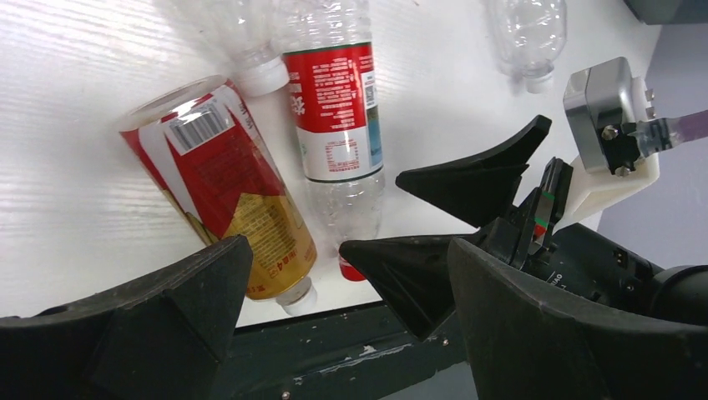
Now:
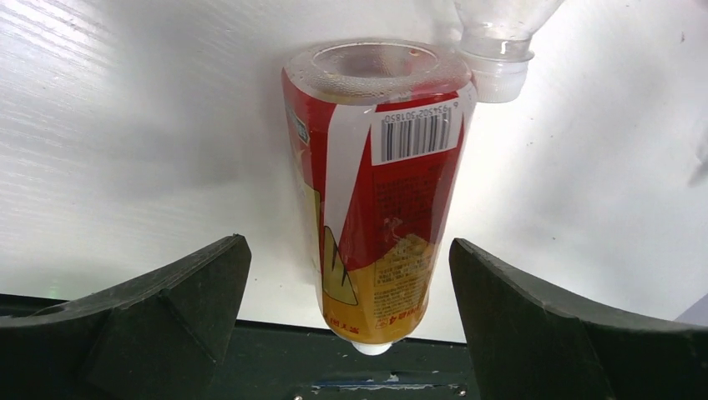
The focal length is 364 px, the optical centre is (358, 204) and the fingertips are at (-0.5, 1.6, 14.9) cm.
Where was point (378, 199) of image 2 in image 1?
[201, 176]
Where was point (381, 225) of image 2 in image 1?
[216, 193]
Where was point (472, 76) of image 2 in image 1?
[227, 81]
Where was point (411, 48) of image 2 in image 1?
[197, 83]
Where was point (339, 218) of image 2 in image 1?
[189, 202]
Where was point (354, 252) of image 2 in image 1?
[214, 222]
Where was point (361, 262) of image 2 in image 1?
[223, 226]
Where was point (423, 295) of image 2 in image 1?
[292, 237]
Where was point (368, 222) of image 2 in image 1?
[206, 196]
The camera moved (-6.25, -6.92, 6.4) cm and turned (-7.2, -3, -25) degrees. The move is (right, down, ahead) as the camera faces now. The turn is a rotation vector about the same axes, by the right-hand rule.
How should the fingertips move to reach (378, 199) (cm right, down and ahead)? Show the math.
Same point in image 1: (201, 176)
Lens distortion: small
With the camera's turn undone = (201, 176) rotated by (7.2, 3, 25) degrees = (255, 71)
Shift in y = 71 - 199 = -128 px
Pixels from centre = 71 - 204 = -133 px
Depth = (focal length * move down - pixels from centre * move ahead) / shift = (364 * (-6.92) - (-133) * 6.4) / (-128) = (-2518.88 - (-851.2)) / (-128) = -1667.68 / (-128) = 13.0 cm
Right of the camera = (x - centre x) * depth / focal length = (378 - 358) * 13.0 / 364 = 0.7 cm
Down from the camera = (y - centre y) * depth / focal length = (199 - 204) * 13.0 / 364 = -0.2 cm
Offset = (right, down, depth) - fingertips = (0.7, -0.2, 13.0) - (-0.5, 1.6, 14.9) = (1.2, -1.8, -1.9) cm
Between the fingers? no
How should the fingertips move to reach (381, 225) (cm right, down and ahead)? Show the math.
Same point in image 1: (216, 193)
Lens distortion: small
With the camera's turn undone = (216, 193) rotated by (7.2, 3, 25) degrees = (262, 93)
Shift in y = 93 - 225 = -132 px
Pixels from centre = 93 - 204 = -111 px
Depth = (focal length * move down - pixels from centre * move ahead) / shift = (364 * (-6.92) - (-111) * 6.4) / (-132) = (-2518.88 - (-710.4)) / (-132) = -1808.48 / (-132) = 13.7 cm
Right of the camera = (x - centre x) * depth / focal length = (381 - 358) * 13.7 / 364 = 0.9 cm
Down from the camera = (y - centre y) * depth / focal length = (225 - 204) * 13.7 / 364 = 0.8 cm
Offset = (right, down, depth) - fingertips = (0.9, 0.8, 13.7) - (-0.5, 1.6, 14.9) = (1.4, -0.8, -1.2) cm
Between the fingers? maybe
